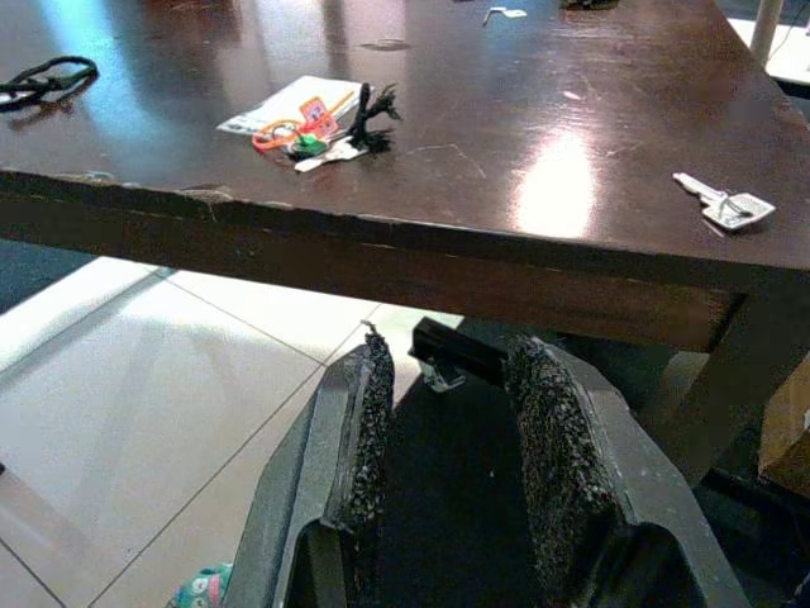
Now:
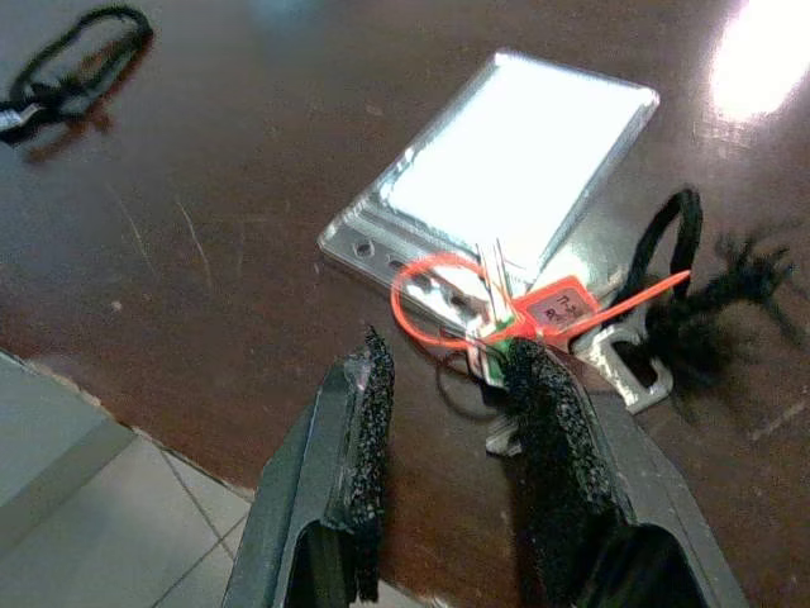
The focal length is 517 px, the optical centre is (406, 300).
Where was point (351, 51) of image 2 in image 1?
[220, 80]
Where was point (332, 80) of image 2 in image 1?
[211, 88]
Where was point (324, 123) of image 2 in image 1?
[208, 100]
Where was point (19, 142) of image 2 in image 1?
[15, 110]
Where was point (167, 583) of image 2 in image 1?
out of view
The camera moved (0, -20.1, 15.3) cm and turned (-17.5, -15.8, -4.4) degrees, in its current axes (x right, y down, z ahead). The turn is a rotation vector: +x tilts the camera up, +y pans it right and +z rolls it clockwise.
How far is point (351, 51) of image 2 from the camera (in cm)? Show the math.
Same point in image 1: (220, 80)
Lens distortion: small
Without the rotation = (220, 80) rotated by (17.5, 15.8, 4.4) degrees = (375, -131)
Shift in y = -131 − 51 = -182 px
Pixels from centre = -131 − 300 = -431 px
Depth = (focal length × move down − pixels from centre × move ahead) / shift = (517 × (-20.1) − (-431) × 15.3) / (-182) = (-10391.7 − (-6594.3)) / (-182) = -3797.4 / (-182) = 20.9 cm
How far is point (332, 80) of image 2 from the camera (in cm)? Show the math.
Same point in image 1: (211, 88)
Lens distortion: small
Without the rotation = (211, 88) rotated by (17.5, 15.8, 4.4) degrees = (366, -119)
Shift in y = -119 − 80 = -199 px
Pixels from centre = -119 − 300 = -419 px
Depth = (focal length × move down − pixels from centre × move ahead) / shift = (517 × (-20.1) − (-419) × 15.3) / (-199) = (-10391.7 − (-6410.7)) / (-199) = -3981 / (-199) = 20.0 cm
